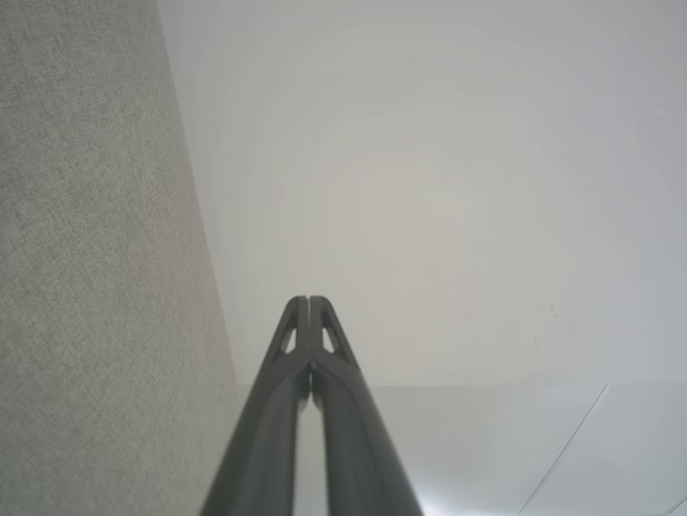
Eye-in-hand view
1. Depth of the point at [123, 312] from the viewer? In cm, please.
Approximately 22.1 cm.
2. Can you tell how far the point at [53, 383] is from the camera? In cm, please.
About 15.4 cm from the camera.
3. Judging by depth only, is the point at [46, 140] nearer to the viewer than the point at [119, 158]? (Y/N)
Y
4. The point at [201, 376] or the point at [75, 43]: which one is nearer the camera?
Looks like the point at [75, 43].
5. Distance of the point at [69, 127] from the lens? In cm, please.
I'd estimate 17.6 cm.
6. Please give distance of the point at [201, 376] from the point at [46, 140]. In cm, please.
It's about 28.7 cm.
